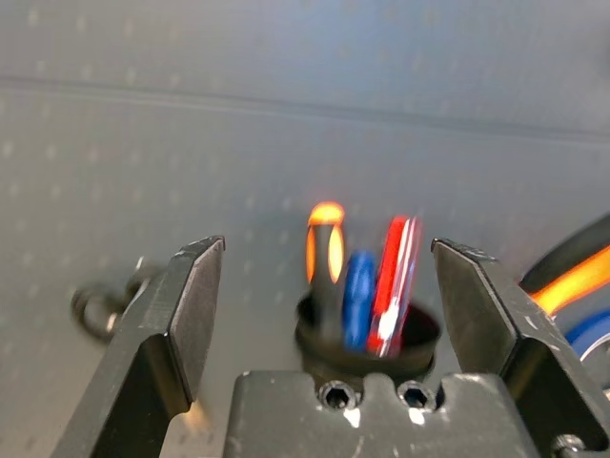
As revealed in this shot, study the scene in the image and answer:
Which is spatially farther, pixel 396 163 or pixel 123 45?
pixel 396 163

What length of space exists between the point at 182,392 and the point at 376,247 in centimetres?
20.3

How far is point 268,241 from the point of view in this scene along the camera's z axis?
26.4 cm

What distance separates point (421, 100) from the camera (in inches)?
9.39

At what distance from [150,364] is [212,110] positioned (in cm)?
18.0

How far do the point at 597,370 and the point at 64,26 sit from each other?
19.24 inches

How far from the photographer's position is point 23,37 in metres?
0.204

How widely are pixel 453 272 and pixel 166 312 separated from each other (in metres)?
0.077

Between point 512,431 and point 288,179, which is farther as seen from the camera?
point 288,179

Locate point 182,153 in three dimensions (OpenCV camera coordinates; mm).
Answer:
(-76, -47, 235)

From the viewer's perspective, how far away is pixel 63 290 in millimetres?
262

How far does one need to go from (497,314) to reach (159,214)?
21.8 cm

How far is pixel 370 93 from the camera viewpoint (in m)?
0.234

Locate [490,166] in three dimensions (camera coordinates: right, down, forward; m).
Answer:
(0.130, -0.043, 0.260)

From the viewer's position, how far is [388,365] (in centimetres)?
18.3

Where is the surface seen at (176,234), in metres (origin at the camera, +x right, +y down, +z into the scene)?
(-0.086, 0.004, 0.255)

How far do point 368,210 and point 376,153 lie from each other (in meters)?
0.040

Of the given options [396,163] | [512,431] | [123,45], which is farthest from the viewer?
[396,163]

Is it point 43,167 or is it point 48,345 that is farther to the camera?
point 48,345

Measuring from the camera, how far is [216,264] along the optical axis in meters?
0.120

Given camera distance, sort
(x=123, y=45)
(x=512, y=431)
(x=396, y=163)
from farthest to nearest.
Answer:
(x=396, y=163) → (x=123, y=45) → (x=512, y=431)

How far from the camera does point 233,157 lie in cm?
23.9

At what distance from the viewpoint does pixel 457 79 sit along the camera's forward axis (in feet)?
0.775
